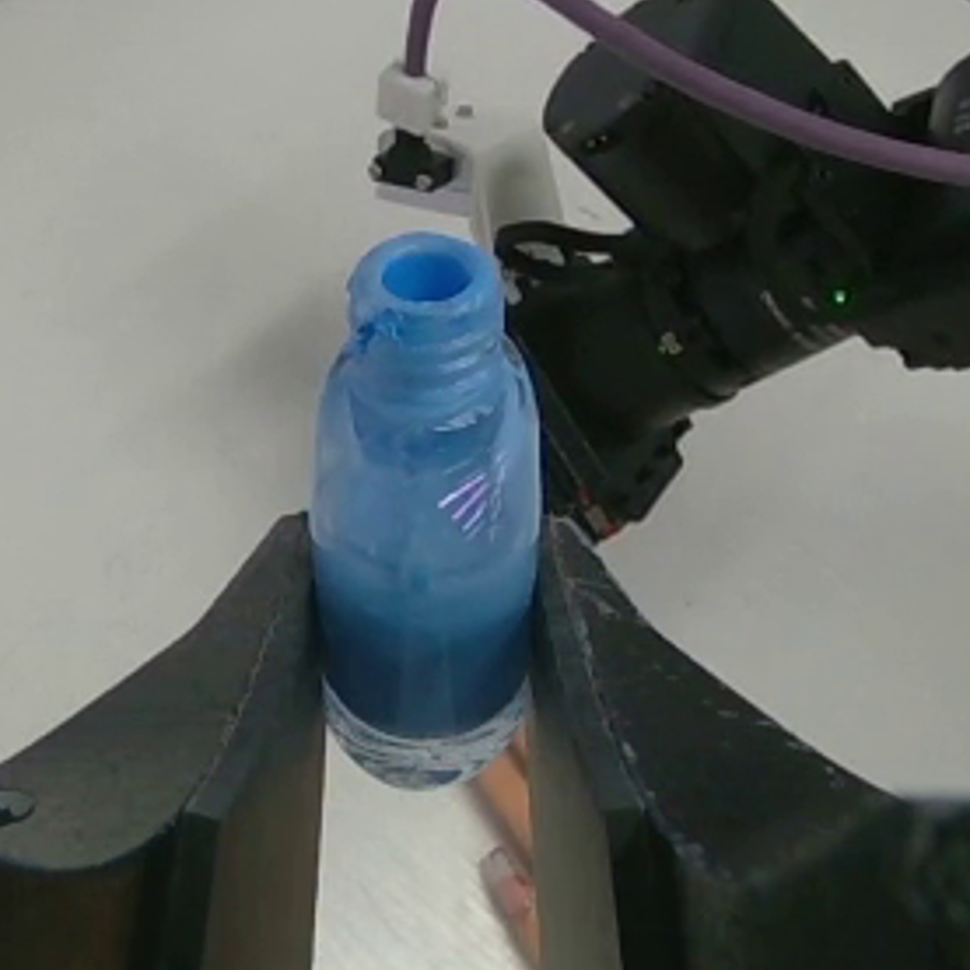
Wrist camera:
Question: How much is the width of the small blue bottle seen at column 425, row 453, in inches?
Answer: 0.7 in.

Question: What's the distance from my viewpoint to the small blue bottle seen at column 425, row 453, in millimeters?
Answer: 106 mm.

